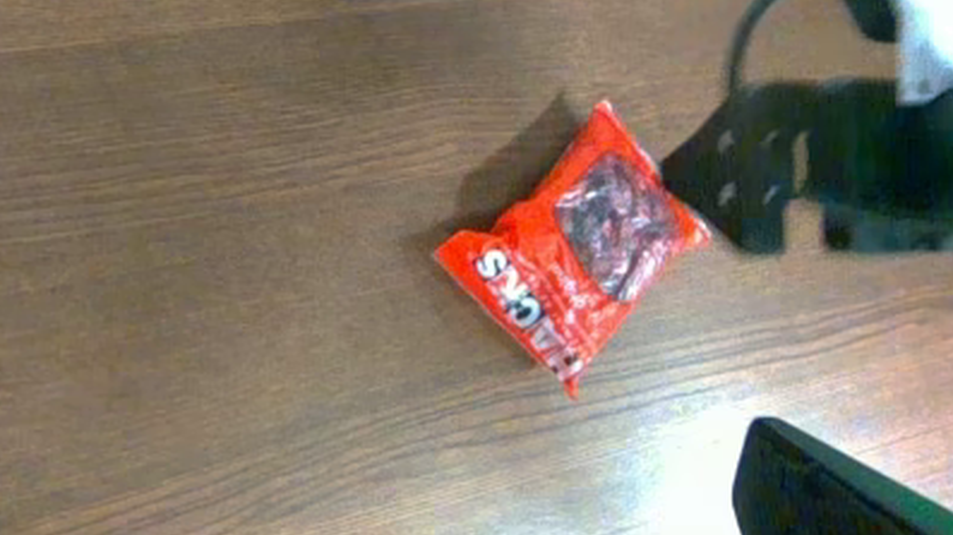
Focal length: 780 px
Horizontally, the red packet is offset from the gripper to the right.
From the viewpoint of this photo, the red packet is 0.46m away.
